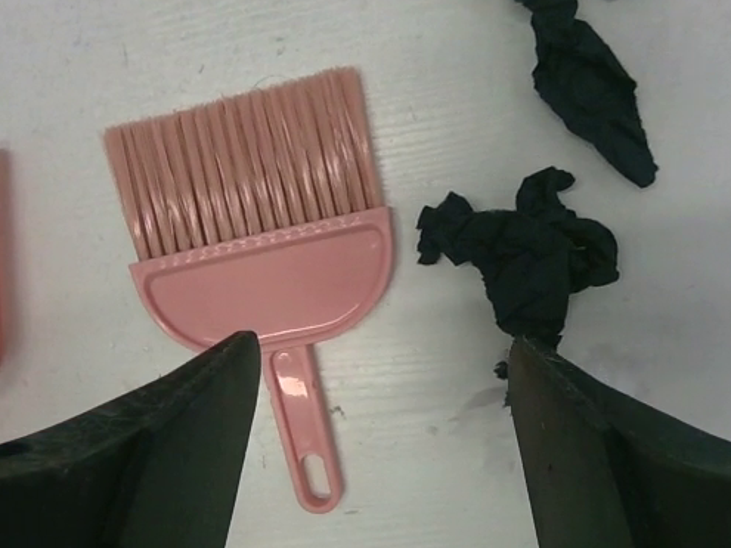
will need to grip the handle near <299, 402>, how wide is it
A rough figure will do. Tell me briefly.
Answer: To grasp the handle near <299, 402>, the gripper must open about 1 inch.
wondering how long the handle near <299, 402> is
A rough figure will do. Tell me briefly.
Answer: From one end to the other, the handle near <299, 402> is roughly 3 inches.
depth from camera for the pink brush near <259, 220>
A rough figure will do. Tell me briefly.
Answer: In this image, the depth of the pink brush near <259, 220> is roughly 10 inches.
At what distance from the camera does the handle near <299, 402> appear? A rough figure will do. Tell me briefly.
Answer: The depth of the handle near <299, 402> is 11 inches.
